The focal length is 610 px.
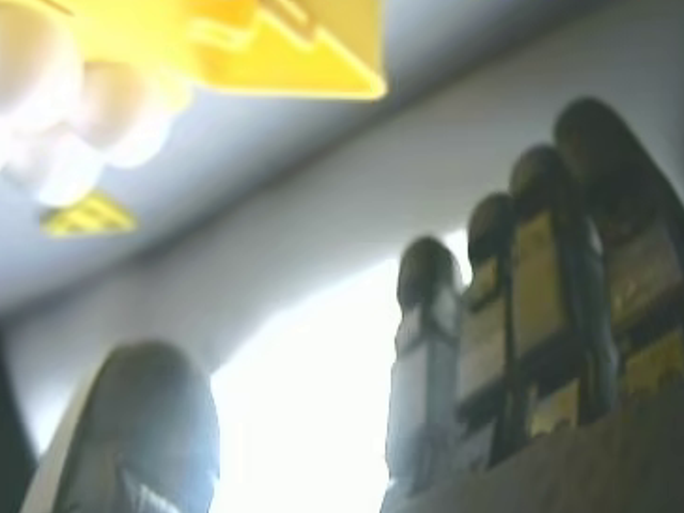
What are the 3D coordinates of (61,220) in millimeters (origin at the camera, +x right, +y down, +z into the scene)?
(-168, -19, 406)

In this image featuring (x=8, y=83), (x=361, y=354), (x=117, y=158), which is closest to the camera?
(x=8, y=83)

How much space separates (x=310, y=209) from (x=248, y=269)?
0.066 metres

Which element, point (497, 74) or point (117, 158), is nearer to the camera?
point (117, 158)

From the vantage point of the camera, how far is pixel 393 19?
1.056 ft

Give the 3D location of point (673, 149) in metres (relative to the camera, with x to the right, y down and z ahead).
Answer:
(0.184, -0.061, 0.329)

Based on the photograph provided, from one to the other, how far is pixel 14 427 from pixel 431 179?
1.403 ft

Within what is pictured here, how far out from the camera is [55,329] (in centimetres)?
54.0

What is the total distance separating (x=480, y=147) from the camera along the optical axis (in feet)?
1.224

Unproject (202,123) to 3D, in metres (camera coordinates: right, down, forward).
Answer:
(-0.074, -0.071, 0.362)

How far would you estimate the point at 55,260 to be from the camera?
0.473m

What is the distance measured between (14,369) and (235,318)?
232 mm

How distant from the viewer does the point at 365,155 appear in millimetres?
413

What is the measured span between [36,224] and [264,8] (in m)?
0.296

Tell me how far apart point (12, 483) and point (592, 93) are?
562 millimetres

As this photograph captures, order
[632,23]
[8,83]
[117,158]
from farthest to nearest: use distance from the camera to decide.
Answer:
[632,23], [117,158], [8,83]

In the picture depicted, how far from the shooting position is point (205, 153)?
39.2 centimetres

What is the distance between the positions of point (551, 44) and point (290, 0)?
22.7cm

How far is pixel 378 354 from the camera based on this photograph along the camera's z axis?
41.4 centimetres

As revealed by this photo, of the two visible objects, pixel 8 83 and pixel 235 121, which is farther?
pixel 235 121

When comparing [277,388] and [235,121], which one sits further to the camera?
[277,388]

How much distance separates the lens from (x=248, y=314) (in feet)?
1.492

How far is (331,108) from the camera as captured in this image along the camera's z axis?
1.250ft
